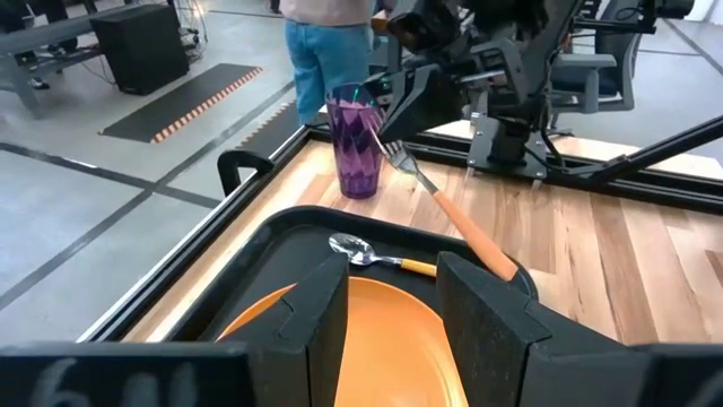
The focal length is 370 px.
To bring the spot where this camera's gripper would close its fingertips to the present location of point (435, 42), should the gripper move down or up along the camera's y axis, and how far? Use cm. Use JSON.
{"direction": "up", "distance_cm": 17.6}

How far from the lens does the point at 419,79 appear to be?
34.2 cm

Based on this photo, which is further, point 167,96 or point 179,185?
point 167,96

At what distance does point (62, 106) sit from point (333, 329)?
3733 millimetres

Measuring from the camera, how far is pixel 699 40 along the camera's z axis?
4065 mm

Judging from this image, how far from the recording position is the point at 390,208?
56.2cm

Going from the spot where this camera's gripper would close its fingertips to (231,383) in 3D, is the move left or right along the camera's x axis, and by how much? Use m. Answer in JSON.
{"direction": "left", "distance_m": 0.023}

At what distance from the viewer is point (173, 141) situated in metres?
2.444

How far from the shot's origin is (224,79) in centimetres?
329.8

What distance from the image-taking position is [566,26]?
1.626ft

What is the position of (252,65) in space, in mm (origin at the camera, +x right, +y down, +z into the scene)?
(-1096, -1394, 3585)

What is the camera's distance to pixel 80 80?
325.6 cm

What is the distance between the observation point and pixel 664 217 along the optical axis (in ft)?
1.784

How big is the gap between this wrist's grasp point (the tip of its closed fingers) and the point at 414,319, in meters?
0.292

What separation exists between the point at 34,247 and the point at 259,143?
1.276 metres

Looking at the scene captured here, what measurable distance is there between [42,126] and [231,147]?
4.893 feet

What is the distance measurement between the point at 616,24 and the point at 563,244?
141.7 cm

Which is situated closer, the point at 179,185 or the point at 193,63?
the point at 179,185

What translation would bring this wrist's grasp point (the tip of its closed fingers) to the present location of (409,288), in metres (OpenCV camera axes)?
(0.045, 0.079, 0.330)

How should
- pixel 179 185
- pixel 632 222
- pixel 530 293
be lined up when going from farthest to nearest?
pixel 179 185 → pixel 632 222 → pixel 530 293

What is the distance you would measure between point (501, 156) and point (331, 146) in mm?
307

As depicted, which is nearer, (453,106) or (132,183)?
(453,106)

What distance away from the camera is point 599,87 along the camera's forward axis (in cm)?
175.7

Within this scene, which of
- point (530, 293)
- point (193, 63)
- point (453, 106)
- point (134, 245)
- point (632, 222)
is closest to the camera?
point (453, 106)

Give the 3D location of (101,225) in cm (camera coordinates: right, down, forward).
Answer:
(-130.5, 9.3, 179.8)

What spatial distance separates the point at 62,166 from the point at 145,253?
1.118m

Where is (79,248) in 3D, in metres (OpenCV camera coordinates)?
(-1.320, 0.192, 1.680)
